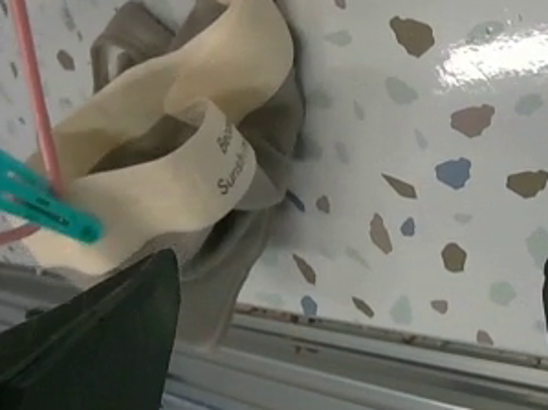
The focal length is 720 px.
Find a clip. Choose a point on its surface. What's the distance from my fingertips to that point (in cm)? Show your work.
Where the fingertips would meet: at (359, 262), depth ≈ 14.9 cm
Clip: at (32, 198), depth ≈ 23.4 cm
Ahead = object depth − fingertip depth = 23.4 − 14.9 = 8.5 cm
Right of the fingertips ≈ -10.8 cm
Down from the fingertips ≈ -1.1 cm
Straight-line distance = √(ahead² + right² + down²) = √(8.5² + (-10.8)² + (-1.1)²) = 13.8 cm
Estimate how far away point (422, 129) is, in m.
0.288
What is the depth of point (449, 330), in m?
0.332
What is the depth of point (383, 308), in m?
0.355
